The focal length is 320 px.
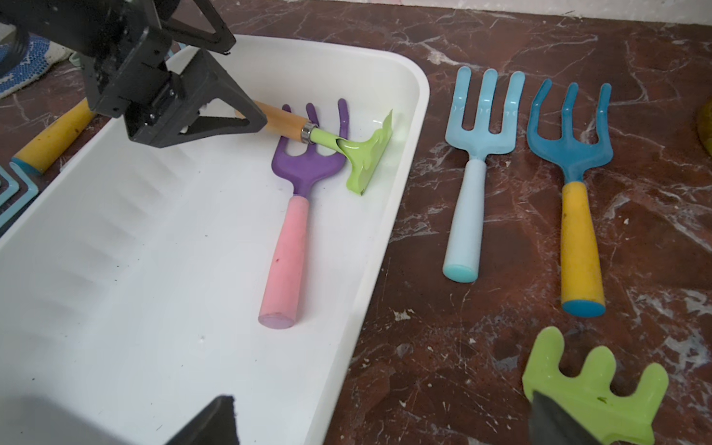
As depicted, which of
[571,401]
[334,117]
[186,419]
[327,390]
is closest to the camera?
[327,390]

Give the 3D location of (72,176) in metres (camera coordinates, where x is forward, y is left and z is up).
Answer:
(0.261, 0.212, 0.032)

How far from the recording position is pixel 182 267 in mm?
286

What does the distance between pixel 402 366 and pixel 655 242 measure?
216mm

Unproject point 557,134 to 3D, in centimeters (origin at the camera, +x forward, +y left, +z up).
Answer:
(30.0, -19.5, 8.0)

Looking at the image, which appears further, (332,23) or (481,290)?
(332,23)

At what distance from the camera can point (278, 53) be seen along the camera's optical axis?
1.017ft

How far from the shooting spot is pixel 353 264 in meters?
0.26

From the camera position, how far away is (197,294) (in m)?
0.27

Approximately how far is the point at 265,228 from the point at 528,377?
0.23 m

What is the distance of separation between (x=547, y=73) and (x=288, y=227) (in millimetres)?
317

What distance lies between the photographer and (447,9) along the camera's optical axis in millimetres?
430

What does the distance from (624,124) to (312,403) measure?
359 millimetres

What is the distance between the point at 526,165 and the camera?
288mm

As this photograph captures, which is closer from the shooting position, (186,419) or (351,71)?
(186,419)

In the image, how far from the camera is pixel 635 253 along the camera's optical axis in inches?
9.22

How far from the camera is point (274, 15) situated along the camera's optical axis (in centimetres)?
47.8

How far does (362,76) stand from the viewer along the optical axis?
29.6 centimetres

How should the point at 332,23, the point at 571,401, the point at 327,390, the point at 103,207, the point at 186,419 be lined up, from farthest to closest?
the point at 332,23
the point at 103,207
the point at 186,419
the point at 571,401
the point at 327,390

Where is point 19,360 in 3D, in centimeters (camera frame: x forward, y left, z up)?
(24.4, 23.4, -9.0)

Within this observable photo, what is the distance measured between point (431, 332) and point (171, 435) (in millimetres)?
184

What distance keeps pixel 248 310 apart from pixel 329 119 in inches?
7.50

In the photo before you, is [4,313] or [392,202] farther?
[4,313]
